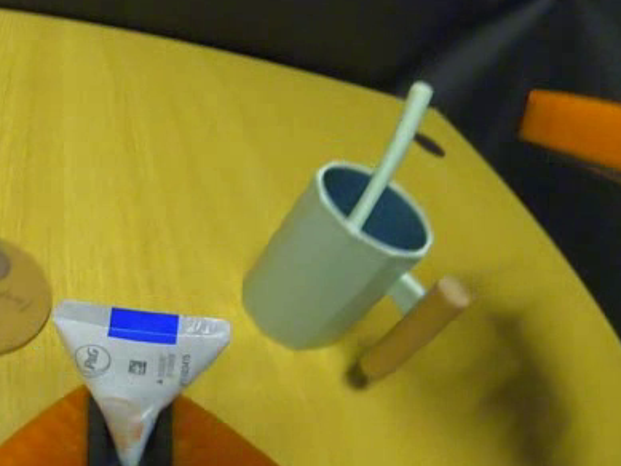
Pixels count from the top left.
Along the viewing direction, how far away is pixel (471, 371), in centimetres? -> approximately 37.0 cm
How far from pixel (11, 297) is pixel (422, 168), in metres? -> approximately 0.503 m
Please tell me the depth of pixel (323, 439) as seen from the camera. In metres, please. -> approximately 0.266 m
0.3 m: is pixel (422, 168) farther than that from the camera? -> yes
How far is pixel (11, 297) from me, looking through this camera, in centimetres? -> approximately 22.1 cm
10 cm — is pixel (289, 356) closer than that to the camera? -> no
